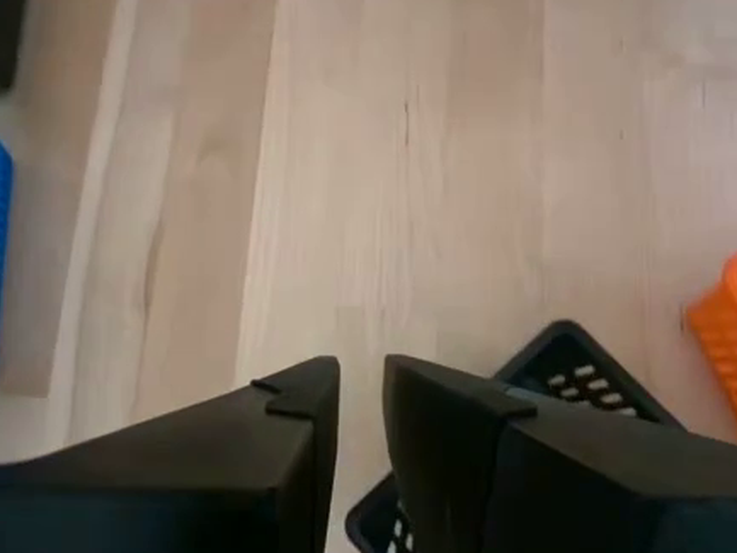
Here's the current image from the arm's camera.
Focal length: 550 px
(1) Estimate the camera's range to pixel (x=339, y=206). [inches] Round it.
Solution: 11 in.
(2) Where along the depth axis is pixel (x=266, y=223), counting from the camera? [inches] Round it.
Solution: 11 in.
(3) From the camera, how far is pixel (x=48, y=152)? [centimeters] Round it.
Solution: 29 cm.
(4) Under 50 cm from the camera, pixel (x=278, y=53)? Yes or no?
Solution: Yes.
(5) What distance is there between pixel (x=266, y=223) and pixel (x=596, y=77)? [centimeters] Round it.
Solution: 18 cm.
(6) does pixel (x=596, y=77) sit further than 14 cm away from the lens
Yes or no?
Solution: Yes.
